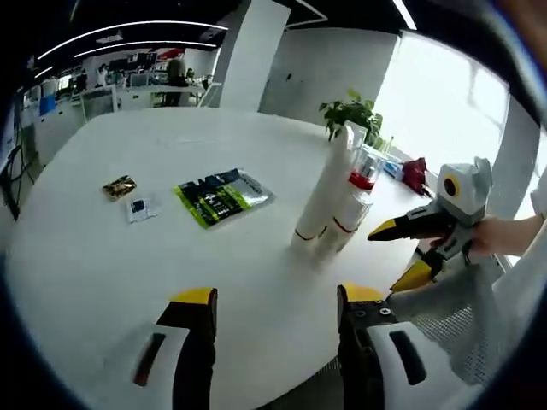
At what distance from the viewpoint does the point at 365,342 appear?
50 millimetres

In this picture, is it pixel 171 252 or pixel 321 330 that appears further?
pixel 171 252

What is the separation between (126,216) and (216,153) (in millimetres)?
296

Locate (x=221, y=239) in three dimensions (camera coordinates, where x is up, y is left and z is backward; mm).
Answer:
(-48, 76, -239)

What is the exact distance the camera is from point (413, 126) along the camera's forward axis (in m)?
1.637

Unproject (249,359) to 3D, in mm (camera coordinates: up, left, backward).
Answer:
(-150, 27, -126)

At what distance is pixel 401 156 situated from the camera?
186.0cm

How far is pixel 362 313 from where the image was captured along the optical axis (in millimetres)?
70

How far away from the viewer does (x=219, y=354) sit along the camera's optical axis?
12.2 cm

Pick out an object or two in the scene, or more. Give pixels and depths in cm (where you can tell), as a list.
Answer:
- potted plant [352,114]: 80.0 cm
- small gold packet [118,186]
- tall white tube [327,187]: 19.3 cm
- little clear sachet [140,208]
- white table [102,256]

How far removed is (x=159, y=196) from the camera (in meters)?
0.263

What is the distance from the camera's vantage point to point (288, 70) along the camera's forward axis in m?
2.779

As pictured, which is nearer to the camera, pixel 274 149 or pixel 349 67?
pixel 274 149

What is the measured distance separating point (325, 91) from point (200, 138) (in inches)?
105.35

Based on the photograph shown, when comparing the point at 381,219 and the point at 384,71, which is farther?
the point at 384,71

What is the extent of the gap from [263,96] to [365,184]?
398.4 cm

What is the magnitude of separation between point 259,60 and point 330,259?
3052 millimetres

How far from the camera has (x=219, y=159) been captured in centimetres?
42.3
